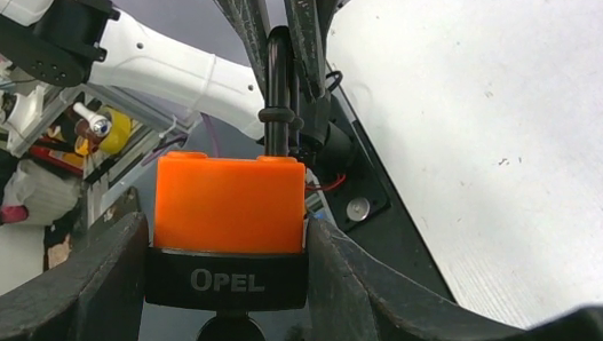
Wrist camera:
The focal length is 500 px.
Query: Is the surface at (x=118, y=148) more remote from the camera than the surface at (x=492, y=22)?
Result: yes
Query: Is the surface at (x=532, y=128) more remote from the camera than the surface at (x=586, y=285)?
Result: yes
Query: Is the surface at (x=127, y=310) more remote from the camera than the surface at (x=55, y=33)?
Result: no
